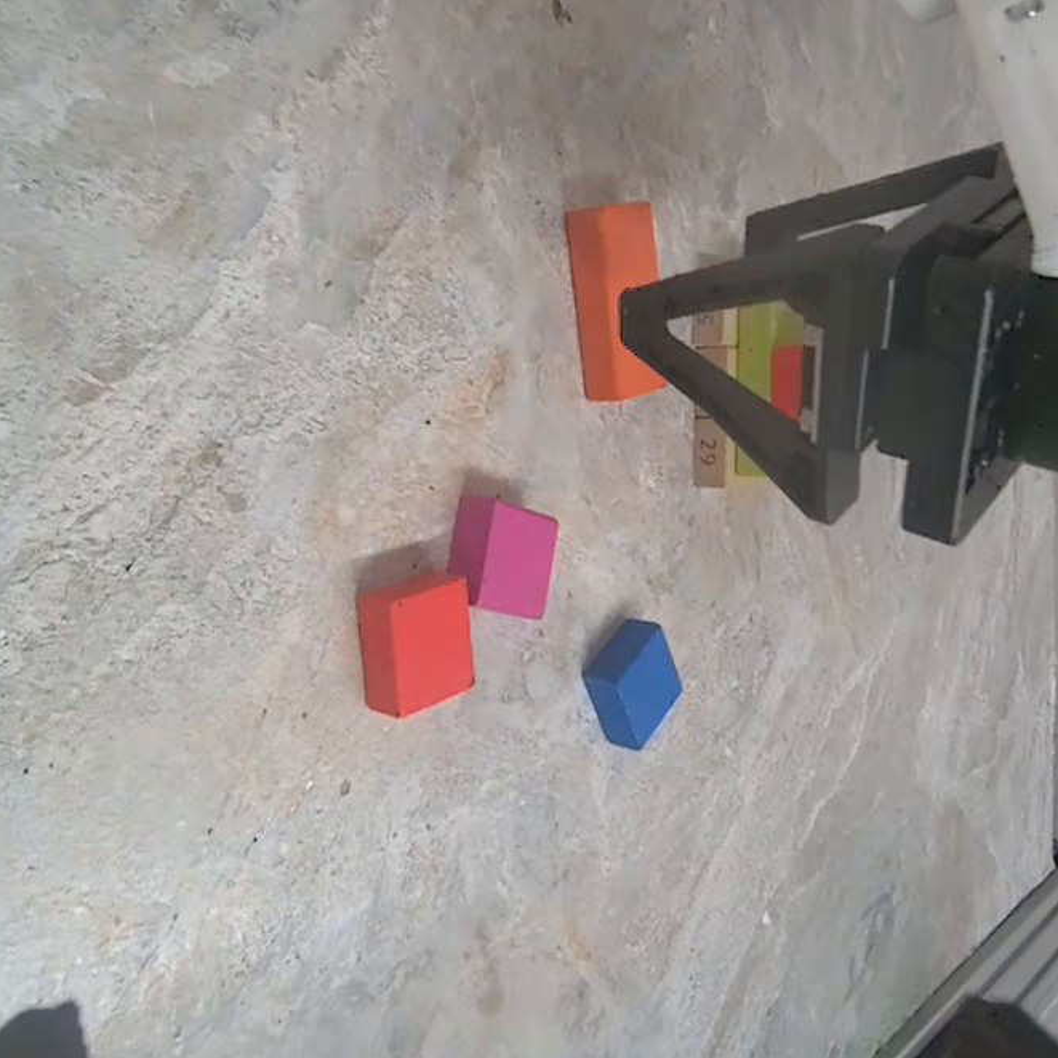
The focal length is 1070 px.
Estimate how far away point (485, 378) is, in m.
0.332
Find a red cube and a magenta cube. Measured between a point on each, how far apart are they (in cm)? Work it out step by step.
Red cube: at (418, 652), depth ≈ 29.3 cm
Magenta cube: at (503, 538), depth ≈ 31.7 cm
Difference in the image plane ≈ 3.5 cm
Depth difference = 31.7 − 29.3 = 2.4 cm
Distance = √(difference in the image plane² + depth difference²) = √(3.5² + 2.4²) = 4.2 cm
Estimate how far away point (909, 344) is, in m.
0.244
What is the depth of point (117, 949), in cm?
24.7
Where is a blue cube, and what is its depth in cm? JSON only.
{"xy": [631, 679], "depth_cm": 36.6}
